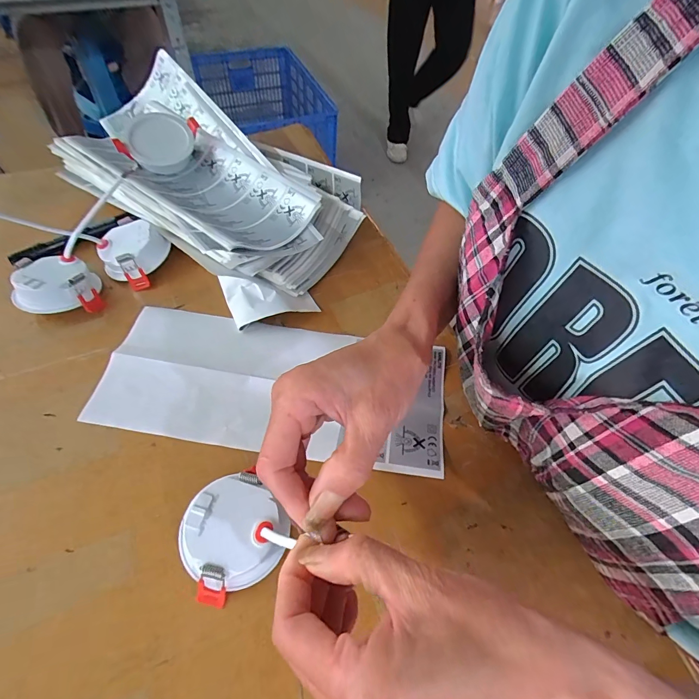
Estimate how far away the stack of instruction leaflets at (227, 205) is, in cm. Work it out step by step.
Edges: (105, 131), (317, 309)
True size: about 32.2 cm
Apparent size = sqrt((317 - 105)^2 + (309 - 131)^2) = 277 px
Focal length: about 380 px
Depth = focal length * true size / apparent size = 380 * 32.2 / 277 = 44.2 cm
